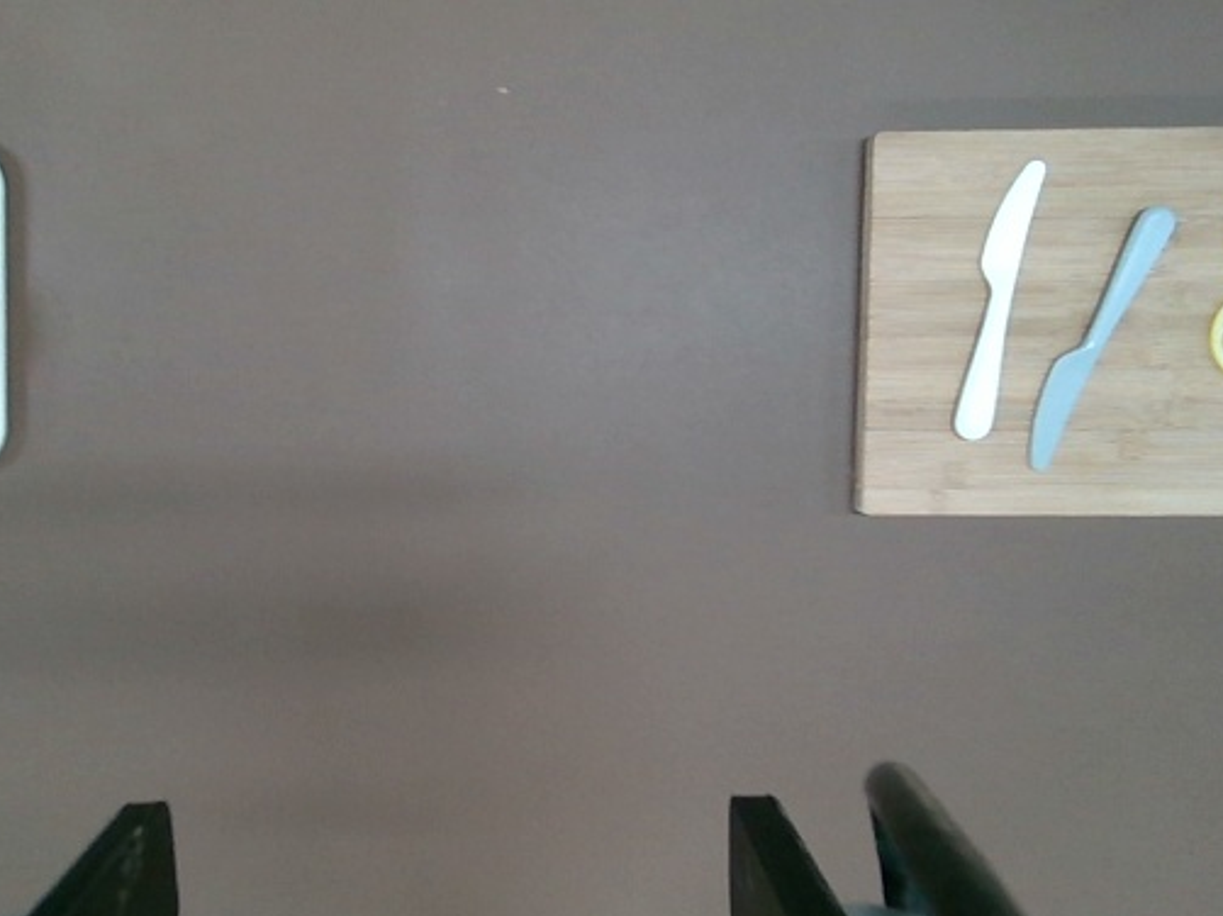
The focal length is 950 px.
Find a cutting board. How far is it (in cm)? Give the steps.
Pixel: (1165, 439)
Endpoints: (1070, 130), (1070, 512)
Apparent size = 512 - 130 = 382 px
Actual size: about 23.5 cm
Depth = focal length * actual size / apparent size = 950 * 23.5 / 382 = 58.4 cm
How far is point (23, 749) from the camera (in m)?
0.654
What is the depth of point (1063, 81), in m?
0.579
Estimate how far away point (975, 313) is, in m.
0.581
